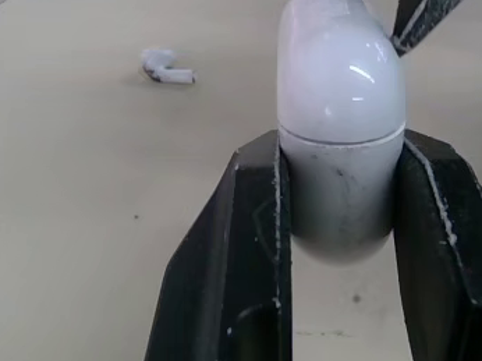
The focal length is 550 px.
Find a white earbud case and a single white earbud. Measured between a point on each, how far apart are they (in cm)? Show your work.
White earbud case: pixel (339, 94), depth ≈ 7.8 cm
Single white earbud: pixel (166, 71), depth ≈ 26.0 cm
Gap in the image plane ≈ 6.9 cm
Depth gap = 26.0 - 7.8 = 18.2 cm
Distance = √(gap in the image plane² + depth gap²) = √(6.9² + 18.2²) = 19.5 cm
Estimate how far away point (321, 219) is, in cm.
8.5
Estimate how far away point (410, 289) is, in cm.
7.7
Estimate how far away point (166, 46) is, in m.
0.284
